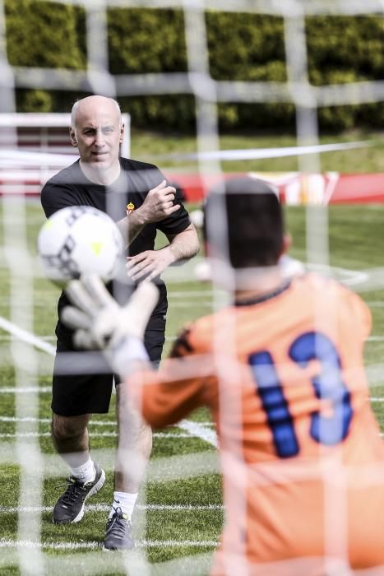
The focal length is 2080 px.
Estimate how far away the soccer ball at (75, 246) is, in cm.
637.1
